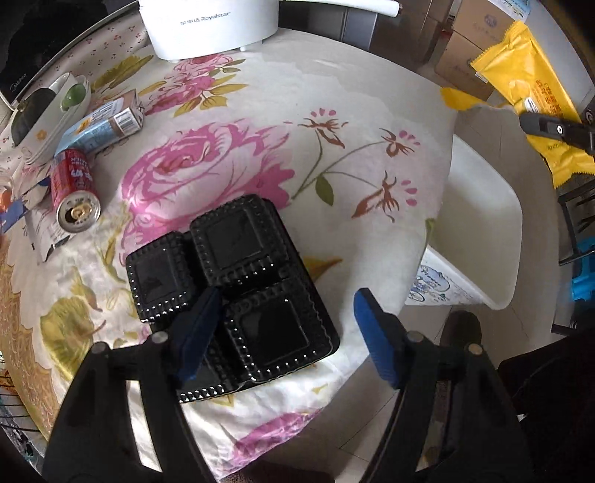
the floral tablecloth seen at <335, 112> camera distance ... 20 centimeters
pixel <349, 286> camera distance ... 14 centimeters
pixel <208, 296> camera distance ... 10 centimeters
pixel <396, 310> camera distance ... 14 centimeters
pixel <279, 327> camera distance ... 10 centimeters
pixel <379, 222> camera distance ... 16 centimeters
